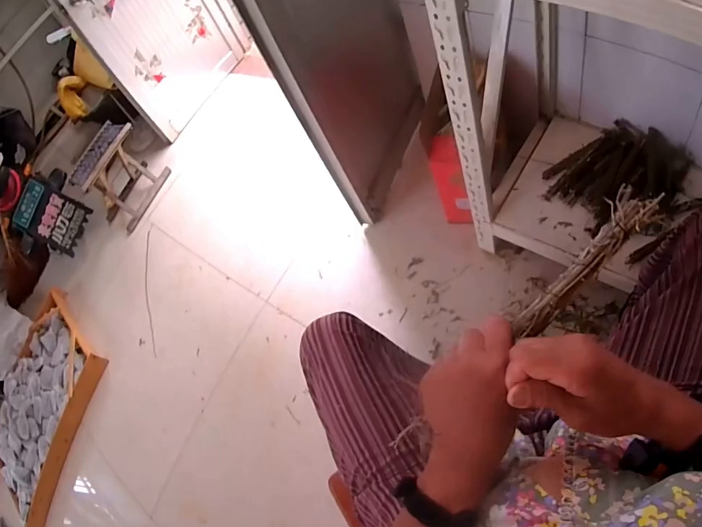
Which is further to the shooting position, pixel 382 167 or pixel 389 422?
pixel 382 167

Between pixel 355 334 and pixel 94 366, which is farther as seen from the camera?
pixel 94 366

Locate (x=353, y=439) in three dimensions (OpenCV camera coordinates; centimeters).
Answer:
(-0.3, 21.8, 52.5)

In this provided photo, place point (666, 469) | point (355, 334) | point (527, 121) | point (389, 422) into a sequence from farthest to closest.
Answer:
point (527, 121) > point (355, 334) > point (389, 422) > point (666, 469)

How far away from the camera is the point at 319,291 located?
1.306 m

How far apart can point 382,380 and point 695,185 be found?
0.949m

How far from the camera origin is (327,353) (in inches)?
24.37

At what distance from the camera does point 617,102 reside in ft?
3.057

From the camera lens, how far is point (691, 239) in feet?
1.402

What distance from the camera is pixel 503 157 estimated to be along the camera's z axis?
114.6 cm

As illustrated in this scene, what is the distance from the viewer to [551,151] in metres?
1.041

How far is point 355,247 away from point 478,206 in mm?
442

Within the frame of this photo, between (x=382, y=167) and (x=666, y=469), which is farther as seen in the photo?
(x=382, y=167)

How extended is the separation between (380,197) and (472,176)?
476mm

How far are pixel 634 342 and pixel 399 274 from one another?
2.721 ft

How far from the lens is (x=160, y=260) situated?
5.416 ft

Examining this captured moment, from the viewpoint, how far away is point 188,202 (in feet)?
5.799

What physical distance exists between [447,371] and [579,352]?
105 mm

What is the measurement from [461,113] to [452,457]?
582mm

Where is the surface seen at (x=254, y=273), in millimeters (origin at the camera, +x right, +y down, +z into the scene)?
(-315, 31, 1418)

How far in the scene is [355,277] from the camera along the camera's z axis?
1.278m

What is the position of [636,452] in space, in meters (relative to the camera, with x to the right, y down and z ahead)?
(0.228, 0.158, 0.286)

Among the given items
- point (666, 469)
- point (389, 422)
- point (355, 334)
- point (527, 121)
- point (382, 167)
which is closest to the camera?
point (666, 469)
